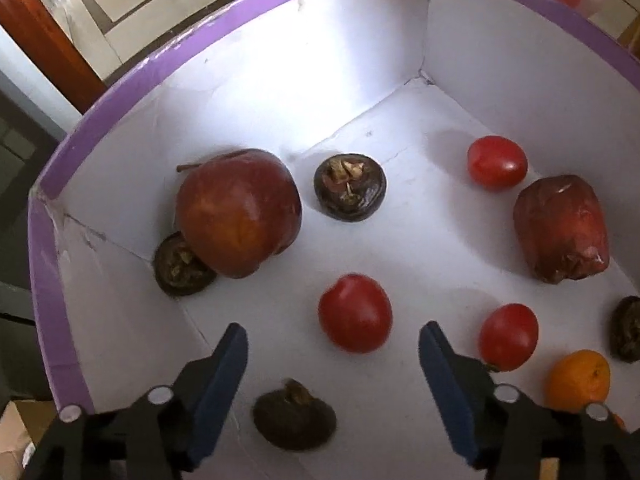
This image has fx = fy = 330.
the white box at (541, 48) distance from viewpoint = 12.9 centimeters.
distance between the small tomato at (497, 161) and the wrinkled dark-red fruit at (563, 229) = 5.8 centimeters.
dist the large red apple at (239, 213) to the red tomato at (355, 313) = 7.0 centimeters.
